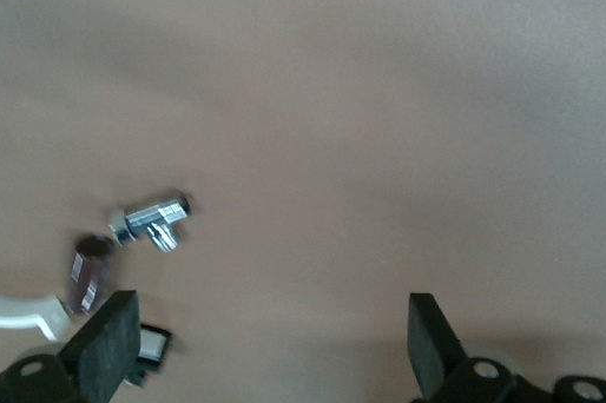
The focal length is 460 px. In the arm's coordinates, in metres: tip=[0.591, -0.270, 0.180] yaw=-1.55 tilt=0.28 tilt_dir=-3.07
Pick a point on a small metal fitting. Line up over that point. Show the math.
Small metal fitting: pixel (152, 217)
Going straight down, the gripper lands at: (283, 139)
Offset right in the picture ≈ -0.101 m
Offset up in the picture ≈ -0.056 m
Picture right, in the arm's axes = (cos(yaw), sin(yaw)) = (cos(-1.55), sin(-1.55)) = (0.021, -1.000)
Picture up, in the arm's axes = (-sin(yaw), cos(yaw)) = (1.000, 0.021)
Move = offset right · picture right + offset up · picture up = -0.101 · (0.021, -1.000) + (-0.056) · (1.000, 0.021) = (-0.058, 0.100) m
Goal = tip + move = (0.591, -0.270) + (-0.058, 0.100) = (0.533, -0.170) m
Distance to move = √((-0.058)² + 0.100²) = 0.116 m
Lined up to begin with (within 0.02 m)? 0.116 ≥ 0.02, so no
